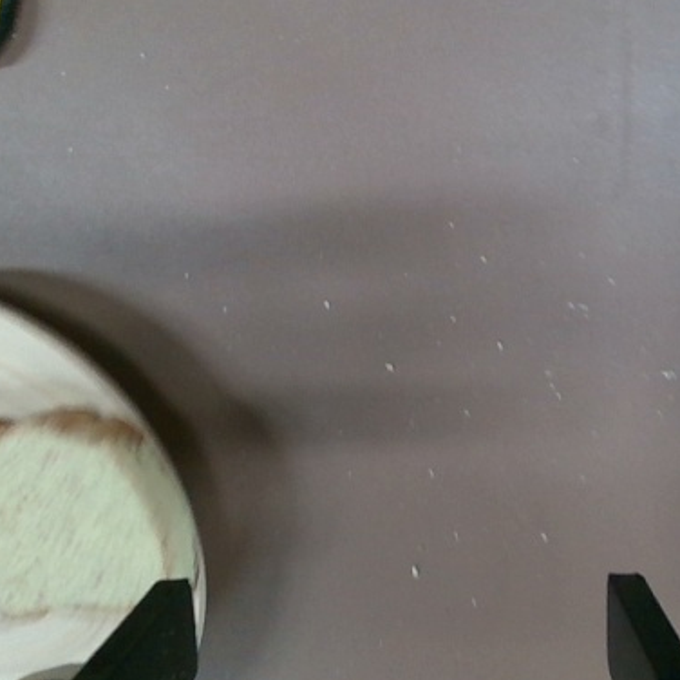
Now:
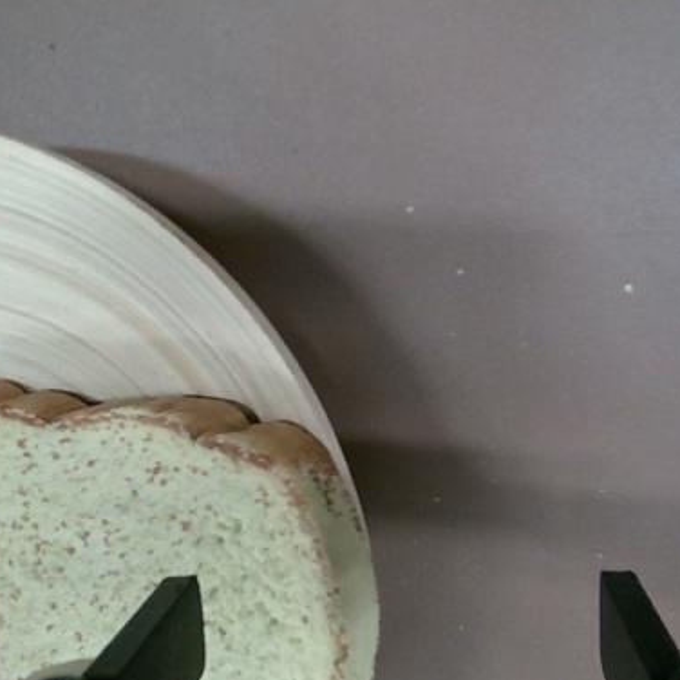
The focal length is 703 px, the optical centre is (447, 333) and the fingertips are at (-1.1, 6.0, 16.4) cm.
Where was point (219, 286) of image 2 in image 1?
[58, 346]
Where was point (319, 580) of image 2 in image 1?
[140, 507]
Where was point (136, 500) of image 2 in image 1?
[43, 474]
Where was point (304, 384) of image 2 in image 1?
[120, 392]
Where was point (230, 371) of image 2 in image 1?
[78, 393]
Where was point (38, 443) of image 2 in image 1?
out of view
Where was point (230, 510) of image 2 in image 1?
[88, 473]
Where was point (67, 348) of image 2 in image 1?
out of view
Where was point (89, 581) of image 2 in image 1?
[34, 525]
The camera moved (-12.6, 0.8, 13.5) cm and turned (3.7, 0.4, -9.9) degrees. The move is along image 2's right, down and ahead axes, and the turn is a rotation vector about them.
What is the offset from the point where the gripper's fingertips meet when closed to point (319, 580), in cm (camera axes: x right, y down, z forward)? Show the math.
Same point in image 1: (140, 507)
Lens distortion: small
Corrected for the turn = (140, 507) rotated by (-3.7, -0.4, 9.9) degrees = (99, 499)
Shift in x = 99 - 319 = -220 px
Pixels from centre = 99 - 447 = -348 px
Depth = (focal length × move right - pixels from centre × move ahead) / shift = (703 × (-12.6) - (-348) × 13.5) / (-220) = (-8857.8 - (-4698)) / (-220) = -4159.8 / (-220) = 18.9 cm
Right of the camera = (x - centre x) × depth / focal length = (319 - 447) × 18.9 / 703 = -3.4 cm
Down from the camera = (y - centre y) × depth / focal length = (580 - 333) × 18.9 / 703 = 6.6 cm
From the fingertips = (right, down, depth) - fingertips = (-3.4, 6.6, 18.9) - (-1.1, 6.0, 16.4) = (-2.3, 0.6, 2.5) cm
Between the fingers? no
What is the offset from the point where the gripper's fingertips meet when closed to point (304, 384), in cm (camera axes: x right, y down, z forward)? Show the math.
Same point in image 1: (120, 392)
Lens distortion: small
Corrected for the turn = (120, 392) rotated by (-3.7, -0.4, 9.9) degrees = (103, 380)
Shift in x = 103 - 304 = -201 px
Pixels from centre = 103 - 447 = -344 px
Depth = (focal length × move right - pixels from centre × move ahead) / shift = (703 × (-12.6) - (-344) × 13.5) / (-201) = (-8857.8 - (-4644)) / (-201) = -4213.8 / (-201) = 21.0 cm
Right of the camera = (x - centre x) × depth / focal length = (304 - 447) × 21.0 / 703 = -4.3 cm
Down from the camera = (y - centre y) × depth / focal length = (384 - 333) × 21.0 / 703 = 1.5 cm
From the fingertips = (right, down, depth) - fingertips = (-4.3, 1.5, 21.0) - (-1.1, 6.0, 16.4) = (-3.2, -4.5, 4.6) cm
Between the fingers? no
